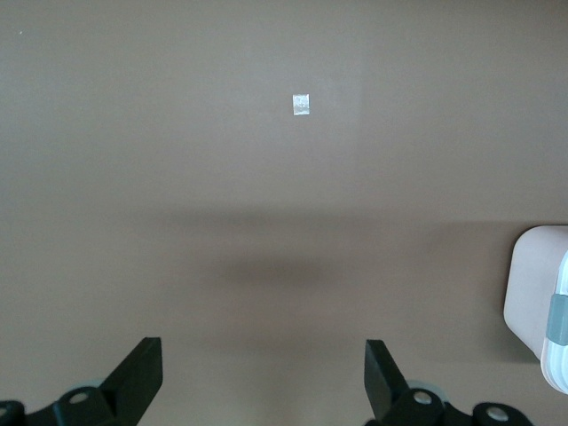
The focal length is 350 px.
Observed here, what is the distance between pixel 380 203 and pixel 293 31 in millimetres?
289

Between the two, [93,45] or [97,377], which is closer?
[93,45]

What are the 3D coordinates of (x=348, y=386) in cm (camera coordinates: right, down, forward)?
(11.2, 30.9, 62.3)

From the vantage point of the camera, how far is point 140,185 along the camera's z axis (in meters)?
0.540

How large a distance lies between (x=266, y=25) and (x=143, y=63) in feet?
0.619

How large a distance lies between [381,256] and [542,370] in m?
0.264

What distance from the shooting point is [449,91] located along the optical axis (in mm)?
512

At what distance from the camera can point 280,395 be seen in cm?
62.7

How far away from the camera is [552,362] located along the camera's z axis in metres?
0.453

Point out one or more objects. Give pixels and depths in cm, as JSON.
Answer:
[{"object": "small white tape square", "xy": [301, 104], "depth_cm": 51.5}]

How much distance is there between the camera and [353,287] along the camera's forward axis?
0.580 m

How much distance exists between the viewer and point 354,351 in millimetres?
606

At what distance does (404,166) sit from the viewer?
536 mm

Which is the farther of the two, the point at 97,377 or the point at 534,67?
the point at 97,377

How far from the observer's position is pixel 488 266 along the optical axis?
574 millimetres

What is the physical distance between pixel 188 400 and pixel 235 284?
24.9cm

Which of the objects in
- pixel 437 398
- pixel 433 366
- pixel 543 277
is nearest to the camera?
pixel 437 398

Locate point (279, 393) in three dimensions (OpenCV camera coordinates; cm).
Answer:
(-1.4, 32.3, 62.6)
